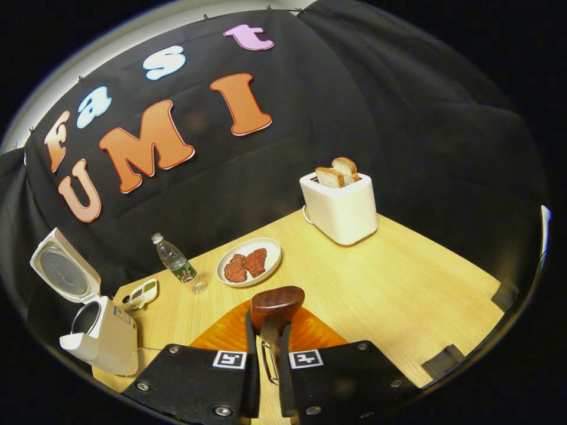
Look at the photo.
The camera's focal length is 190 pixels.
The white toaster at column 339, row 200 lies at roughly 14.7 inches from the camera.
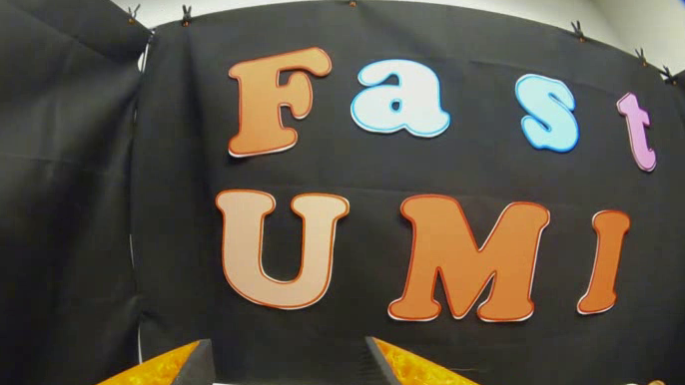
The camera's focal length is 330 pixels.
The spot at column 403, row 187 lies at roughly 28.4 inches from the camera.
